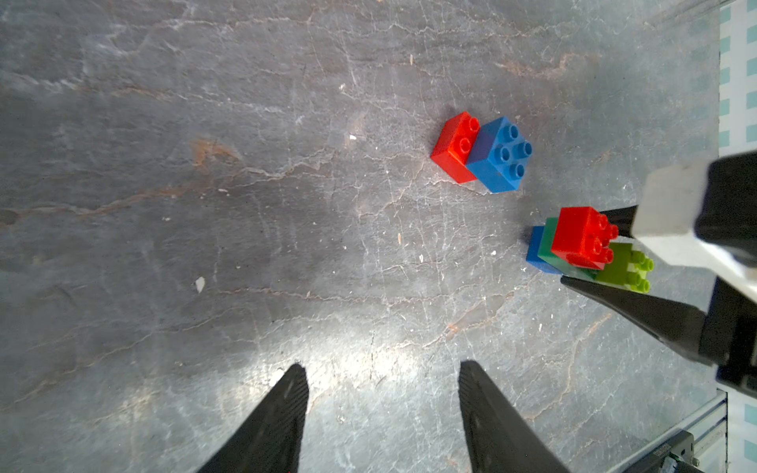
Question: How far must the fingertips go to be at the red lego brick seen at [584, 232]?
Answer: 16.0 centimetres.

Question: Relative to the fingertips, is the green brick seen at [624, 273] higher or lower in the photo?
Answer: Higher.

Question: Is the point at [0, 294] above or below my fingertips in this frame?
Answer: Above.

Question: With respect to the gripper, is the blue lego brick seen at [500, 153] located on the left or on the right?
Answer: Right.

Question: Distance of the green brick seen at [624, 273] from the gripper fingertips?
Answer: 18.9 centimetres.

